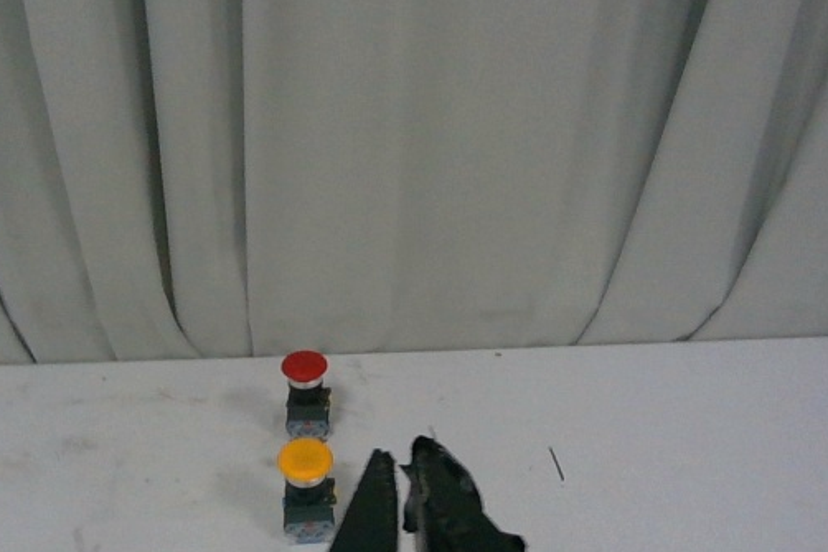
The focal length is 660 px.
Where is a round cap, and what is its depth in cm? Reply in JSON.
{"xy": [307, 458], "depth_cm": 44.8}
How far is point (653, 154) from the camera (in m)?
0.539
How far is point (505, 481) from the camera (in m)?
0.524
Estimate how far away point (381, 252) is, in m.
0.590
